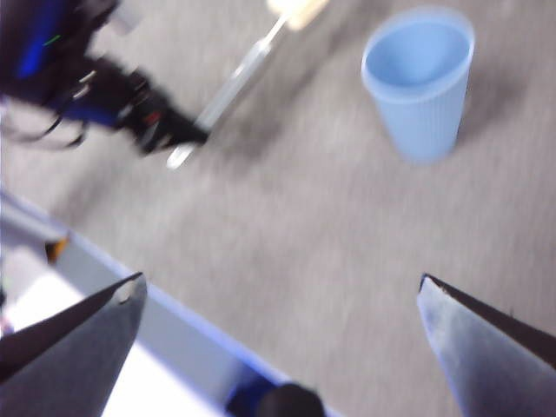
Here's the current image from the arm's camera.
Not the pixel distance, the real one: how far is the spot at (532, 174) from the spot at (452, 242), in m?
0.090
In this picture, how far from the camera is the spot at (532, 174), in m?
0.334
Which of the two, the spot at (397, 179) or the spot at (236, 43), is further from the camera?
spot at (236, 43)
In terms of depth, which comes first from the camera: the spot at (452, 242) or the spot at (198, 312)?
spot at (452, 242)
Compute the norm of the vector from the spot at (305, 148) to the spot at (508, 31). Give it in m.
0.241
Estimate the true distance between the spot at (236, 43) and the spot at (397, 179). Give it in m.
0.337
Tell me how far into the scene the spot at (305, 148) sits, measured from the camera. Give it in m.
0.439
